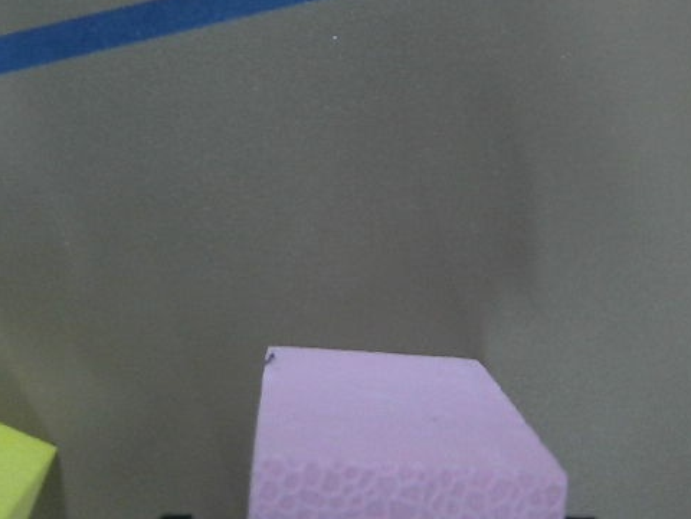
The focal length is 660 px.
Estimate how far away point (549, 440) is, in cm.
19.2
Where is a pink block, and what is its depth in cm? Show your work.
Position in the image: (367, 436)
Edge pixels: (256, 433), (533, 433)
Size in pixels = 533 - 256 = 277 px
Physical size ~ 5.9 cm
Distance from the camera = focal length * physical size / size in pixels = 660 * 5.9 / 277 = 14.1 cm
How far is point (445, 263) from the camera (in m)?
0.19
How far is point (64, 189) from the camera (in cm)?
18.3
